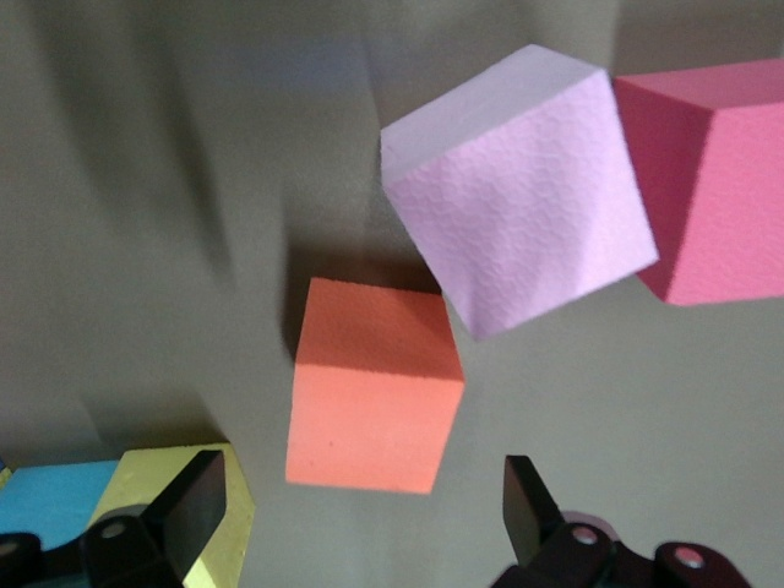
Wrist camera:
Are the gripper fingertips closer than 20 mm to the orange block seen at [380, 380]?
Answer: No
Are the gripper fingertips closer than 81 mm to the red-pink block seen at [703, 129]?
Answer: No
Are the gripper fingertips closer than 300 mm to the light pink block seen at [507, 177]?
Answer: Yes
